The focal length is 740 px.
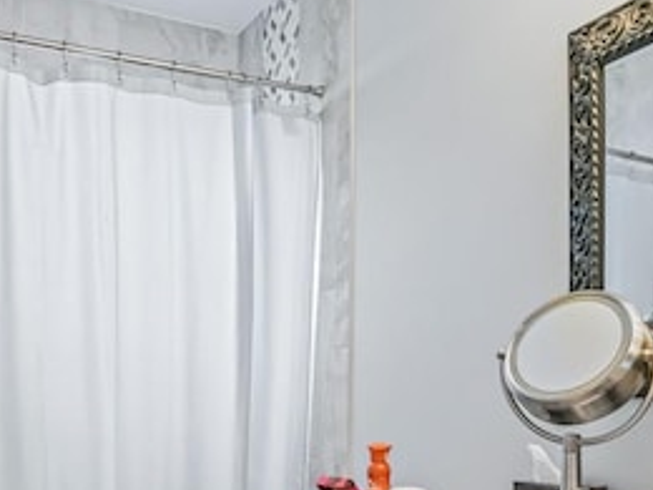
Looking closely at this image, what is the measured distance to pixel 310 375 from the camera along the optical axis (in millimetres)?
2163

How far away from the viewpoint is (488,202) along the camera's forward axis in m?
1.64

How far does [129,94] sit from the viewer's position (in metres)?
1.98

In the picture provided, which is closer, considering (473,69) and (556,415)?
(556,415)

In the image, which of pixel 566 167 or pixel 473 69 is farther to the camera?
pixel 473 69

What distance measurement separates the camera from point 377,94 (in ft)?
6.75

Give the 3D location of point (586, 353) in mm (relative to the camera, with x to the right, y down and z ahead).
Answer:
(402, 175, 1172)

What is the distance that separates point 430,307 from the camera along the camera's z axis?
5.80 feet

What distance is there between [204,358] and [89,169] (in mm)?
573

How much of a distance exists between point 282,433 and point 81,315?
658mm

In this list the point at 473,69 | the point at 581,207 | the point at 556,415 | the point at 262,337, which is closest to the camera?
the point at 556,415

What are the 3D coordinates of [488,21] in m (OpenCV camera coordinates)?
(0.34, -0.46, 1.70)

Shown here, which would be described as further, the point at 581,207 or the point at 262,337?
the point at 262,337

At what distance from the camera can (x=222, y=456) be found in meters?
1.94

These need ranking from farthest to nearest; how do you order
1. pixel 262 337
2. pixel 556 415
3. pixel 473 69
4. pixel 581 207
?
1. pixel 262 337
2. pixel 473 69
3. pixel 581 207
4. pixel 556 415

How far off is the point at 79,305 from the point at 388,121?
0.92 m

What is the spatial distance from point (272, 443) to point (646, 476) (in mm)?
1080

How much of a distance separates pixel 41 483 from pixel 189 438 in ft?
1.32

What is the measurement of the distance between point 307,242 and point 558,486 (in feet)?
3.67

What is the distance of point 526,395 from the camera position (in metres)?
1.20

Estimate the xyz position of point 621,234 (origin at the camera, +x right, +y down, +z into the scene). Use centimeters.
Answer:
(50, -1, 131)

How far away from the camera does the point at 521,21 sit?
5.29ft

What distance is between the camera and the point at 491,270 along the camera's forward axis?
63.4 inches
